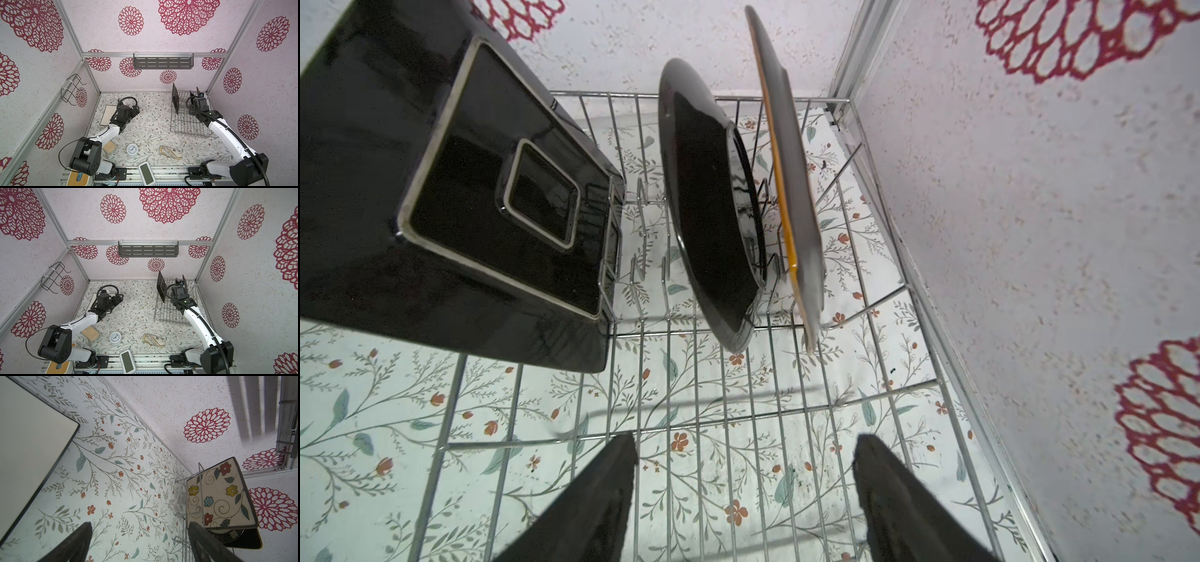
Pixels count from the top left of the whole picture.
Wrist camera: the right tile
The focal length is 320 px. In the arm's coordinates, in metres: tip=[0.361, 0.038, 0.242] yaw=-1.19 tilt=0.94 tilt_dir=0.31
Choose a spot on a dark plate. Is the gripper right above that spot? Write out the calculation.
Dark plate: pixel (460, 219)
Where the gripper would land: (721, 446)
Gap right in the picture ≈ -0.148 m
Gap up in the picture ≈ 0.103 m
Picture right, in the arm's axes = (cos(yaw), sin(yaw)) = (cos(-1.19), sin(-1.19)) = (0.372, -0.928)
Picture up, in the arm's axes = (-sin(yaw), cos(yaw)) = (0.928, 0.372)
Move = gap right * picture right + gap up * picture up = -0.148 * (0.372, -0.928) + 0.103 * (0.928, 0.372) = (0.041, 0.176) m
Goal = tip + move = (0.361, 0.038) + (0.041, 0.176) = (0.402, 0.214) m
Length of the move = sqrt(0.041^2 + 0.176^2) = 0.181 m
Lined up (within 0.02 m)? 0.181 >= 0.02, so no
